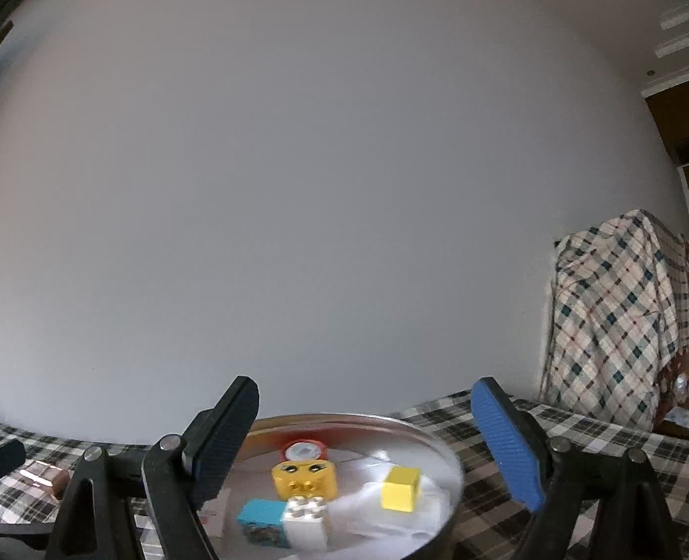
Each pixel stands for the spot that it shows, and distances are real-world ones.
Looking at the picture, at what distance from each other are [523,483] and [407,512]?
174 millimetres

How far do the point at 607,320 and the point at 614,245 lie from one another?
0.606ft

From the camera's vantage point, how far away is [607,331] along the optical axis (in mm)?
463

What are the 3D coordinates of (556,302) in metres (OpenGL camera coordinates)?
(0.478, -0.044, -0.562)

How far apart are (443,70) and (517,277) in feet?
1.563

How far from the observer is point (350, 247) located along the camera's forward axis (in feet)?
1.497

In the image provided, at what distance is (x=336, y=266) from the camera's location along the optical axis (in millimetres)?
449

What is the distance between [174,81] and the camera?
37.1 cm

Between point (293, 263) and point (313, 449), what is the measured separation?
9.92 inches

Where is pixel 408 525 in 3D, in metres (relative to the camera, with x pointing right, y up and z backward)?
(0.045, -0.184, -0.169)

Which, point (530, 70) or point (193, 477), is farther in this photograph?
point (530, 70)

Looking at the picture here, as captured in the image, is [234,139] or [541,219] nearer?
[234,139]

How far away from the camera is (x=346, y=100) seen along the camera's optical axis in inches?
18.07

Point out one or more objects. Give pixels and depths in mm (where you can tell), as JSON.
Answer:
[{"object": "small brown-pink box", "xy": [44, 479]}, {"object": "teal brick", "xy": [261, 522], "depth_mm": 171}, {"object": "yellow cube", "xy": [400, 487], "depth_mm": 182}, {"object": "yellow face brick", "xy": [303, 478], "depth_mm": 239}, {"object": "white studded brick", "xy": [306, 522], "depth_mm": 165}]

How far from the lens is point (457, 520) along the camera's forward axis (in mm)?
185

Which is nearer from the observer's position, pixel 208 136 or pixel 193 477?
pixel 193 477

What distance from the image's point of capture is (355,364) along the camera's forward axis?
448 millimetres

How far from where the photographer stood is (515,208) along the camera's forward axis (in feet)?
1.840
